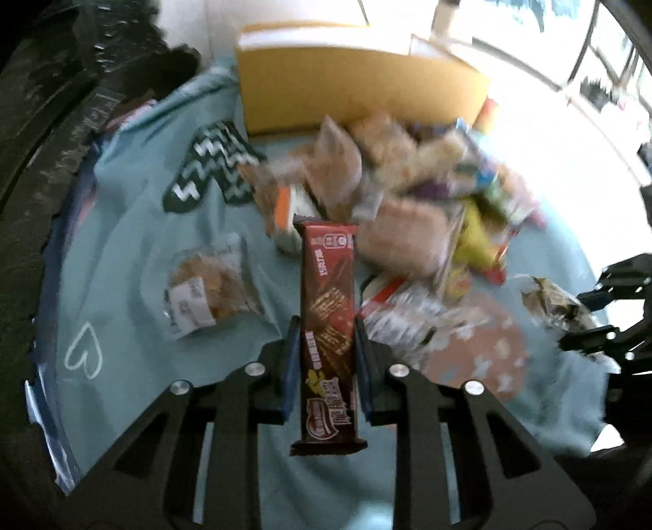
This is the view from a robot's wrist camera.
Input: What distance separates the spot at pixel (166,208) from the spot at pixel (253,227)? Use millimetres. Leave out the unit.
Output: 92
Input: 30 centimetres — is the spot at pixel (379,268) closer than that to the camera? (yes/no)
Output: Yes.
